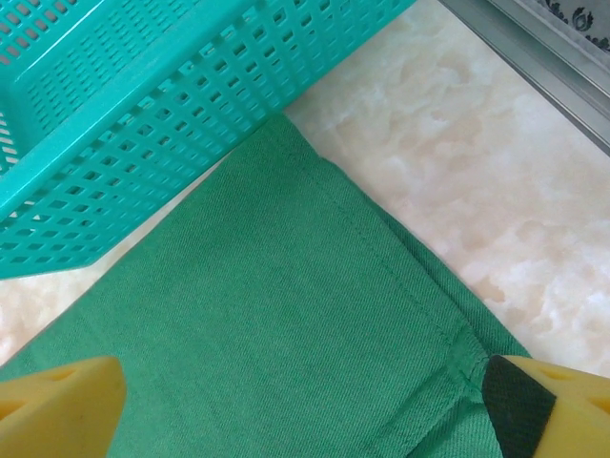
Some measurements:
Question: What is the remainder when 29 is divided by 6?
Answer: The remainder is 5.

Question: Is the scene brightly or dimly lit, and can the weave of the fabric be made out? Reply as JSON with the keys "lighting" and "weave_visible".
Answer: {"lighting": "bright", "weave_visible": true}

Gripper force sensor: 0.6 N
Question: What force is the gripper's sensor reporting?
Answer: 0.6 N

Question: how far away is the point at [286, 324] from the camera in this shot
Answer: ~0.196 m

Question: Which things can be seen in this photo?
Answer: A teal plastic basket, a folded green cloth, yellow gripper fingers and part of a grey-edged object in the top right corner are in view.

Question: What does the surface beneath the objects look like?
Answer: It is a pale cream surface with a mottled, marble-like pattern.

